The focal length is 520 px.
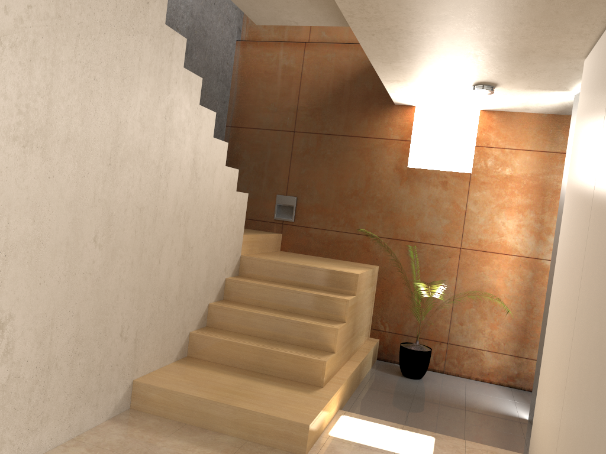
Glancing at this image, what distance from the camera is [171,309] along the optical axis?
11.7 feet

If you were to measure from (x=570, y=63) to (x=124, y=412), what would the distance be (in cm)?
354

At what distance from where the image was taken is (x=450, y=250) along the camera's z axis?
5.00 m

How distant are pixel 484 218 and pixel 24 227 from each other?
3911 mm

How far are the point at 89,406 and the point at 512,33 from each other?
315cm

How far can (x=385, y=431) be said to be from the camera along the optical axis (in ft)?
11.1

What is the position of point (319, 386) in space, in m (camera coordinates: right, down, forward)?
(0.11, 1.08, 3.56)

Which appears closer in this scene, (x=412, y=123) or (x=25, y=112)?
(x=25, y=112)

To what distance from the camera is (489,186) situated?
4.90 metres

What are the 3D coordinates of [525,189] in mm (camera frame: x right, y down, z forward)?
(2038, -344, 4801)

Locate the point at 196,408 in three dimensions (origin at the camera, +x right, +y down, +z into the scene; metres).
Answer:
(-0.63, 1.08, 3.12)

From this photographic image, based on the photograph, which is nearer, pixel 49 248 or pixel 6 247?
pixel 6 247

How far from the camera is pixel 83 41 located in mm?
2486

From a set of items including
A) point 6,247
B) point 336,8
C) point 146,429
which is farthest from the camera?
point 336,8

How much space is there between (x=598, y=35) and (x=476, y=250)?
242 cm

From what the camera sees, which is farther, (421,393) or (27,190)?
(421,393)

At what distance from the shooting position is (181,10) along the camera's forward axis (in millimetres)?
4634

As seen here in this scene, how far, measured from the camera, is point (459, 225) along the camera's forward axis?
4974 millimetres

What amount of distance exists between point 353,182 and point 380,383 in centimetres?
196

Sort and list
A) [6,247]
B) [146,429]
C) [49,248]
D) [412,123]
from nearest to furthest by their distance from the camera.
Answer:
1. [6,247]
2. [49,248]
3. [146,429]
4. [412,123]

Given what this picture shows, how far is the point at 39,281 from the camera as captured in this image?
2.43 meters

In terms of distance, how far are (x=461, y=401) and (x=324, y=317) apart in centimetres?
135

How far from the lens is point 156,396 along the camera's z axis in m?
3.20
